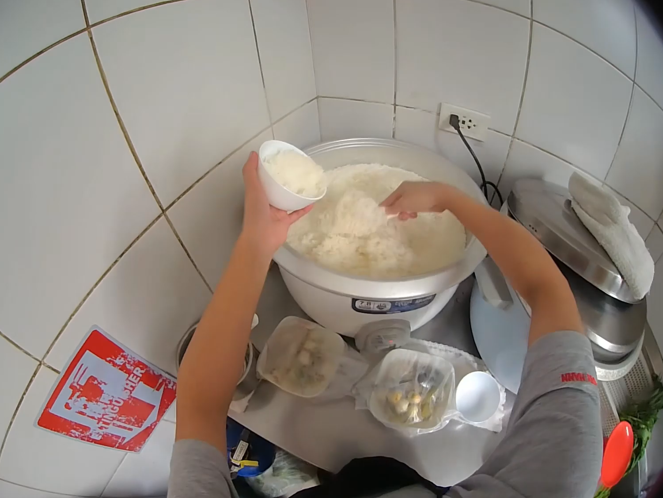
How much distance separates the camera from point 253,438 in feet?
1.711

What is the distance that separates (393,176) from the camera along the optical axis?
2.064ft

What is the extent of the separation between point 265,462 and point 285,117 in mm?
853

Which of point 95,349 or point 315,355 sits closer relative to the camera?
point 95,349

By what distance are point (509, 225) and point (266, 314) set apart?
63.1 centimetres

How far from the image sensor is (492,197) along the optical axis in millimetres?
644

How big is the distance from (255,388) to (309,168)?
1.473ft

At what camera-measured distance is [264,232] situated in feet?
1.027

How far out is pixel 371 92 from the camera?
0.954 m

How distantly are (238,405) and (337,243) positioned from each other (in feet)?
1.288

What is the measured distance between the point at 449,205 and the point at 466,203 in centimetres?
3.1

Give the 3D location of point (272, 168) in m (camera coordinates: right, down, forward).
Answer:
(-0.076, -0.107, 0.344)

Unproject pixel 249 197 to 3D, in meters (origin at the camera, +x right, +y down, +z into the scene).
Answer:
(-0.098, -0.062, 0.311)

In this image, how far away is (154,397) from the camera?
402 millimetres

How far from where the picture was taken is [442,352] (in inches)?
21.29

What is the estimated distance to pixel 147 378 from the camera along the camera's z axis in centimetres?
38.5

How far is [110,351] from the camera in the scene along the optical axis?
29.9cm

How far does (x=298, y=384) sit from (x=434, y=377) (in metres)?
0.261

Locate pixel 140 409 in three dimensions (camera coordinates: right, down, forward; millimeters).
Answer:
(-377, 323, 371)
